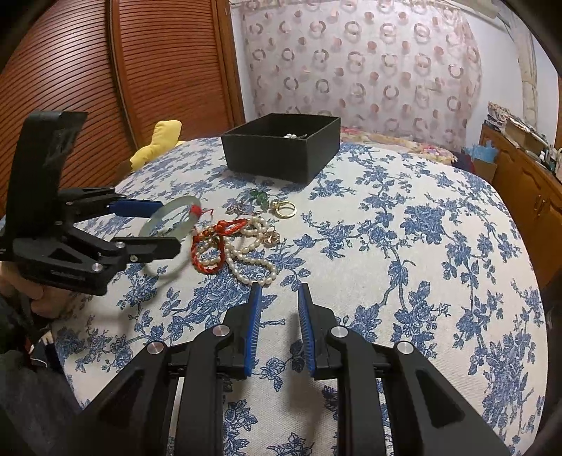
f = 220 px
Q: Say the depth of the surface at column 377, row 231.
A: 18.1 centimeters
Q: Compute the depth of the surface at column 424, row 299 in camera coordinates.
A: 12.6 centimeters
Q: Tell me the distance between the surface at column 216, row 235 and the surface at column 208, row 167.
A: 18.3 centimeters
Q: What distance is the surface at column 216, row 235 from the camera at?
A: 19.0 centimeters
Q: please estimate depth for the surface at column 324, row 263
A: 16.2 centimeters
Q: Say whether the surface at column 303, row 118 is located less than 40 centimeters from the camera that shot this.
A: Yes
